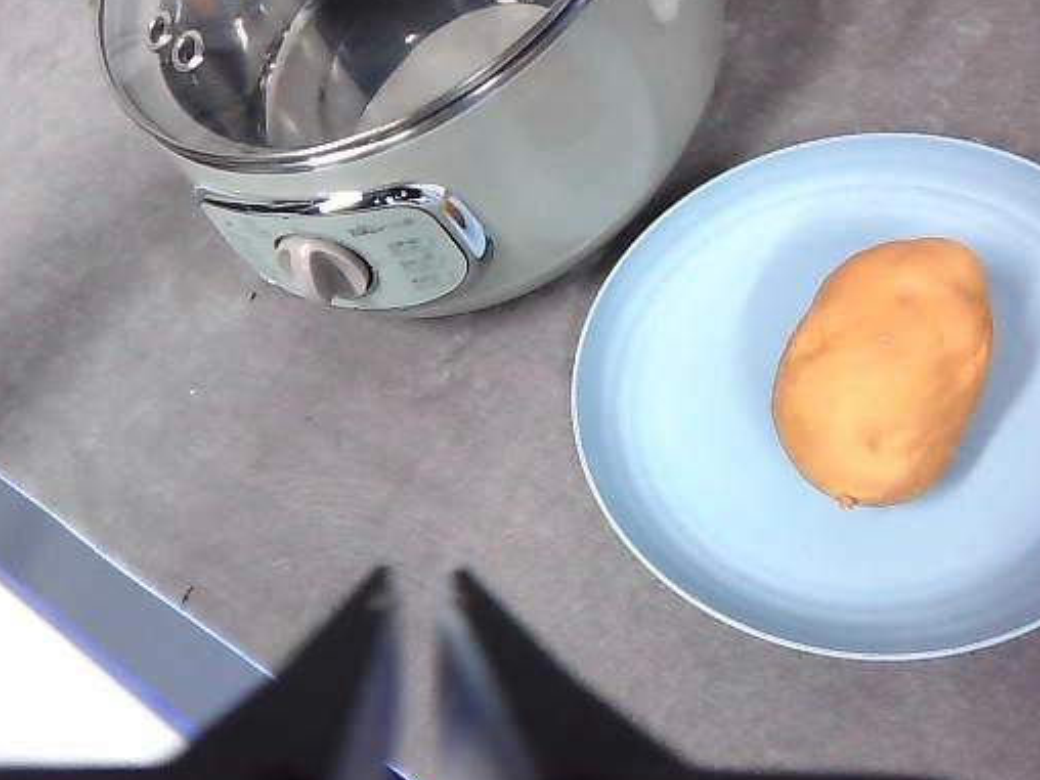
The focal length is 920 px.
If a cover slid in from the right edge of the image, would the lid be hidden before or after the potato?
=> after
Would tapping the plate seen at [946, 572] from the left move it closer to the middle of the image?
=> no
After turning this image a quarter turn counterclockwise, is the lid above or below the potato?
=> below
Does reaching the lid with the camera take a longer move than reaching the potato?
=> yes
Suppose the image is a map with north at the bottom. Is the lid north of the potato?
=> no
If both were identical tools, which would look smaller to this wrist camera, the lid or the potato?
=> the lid
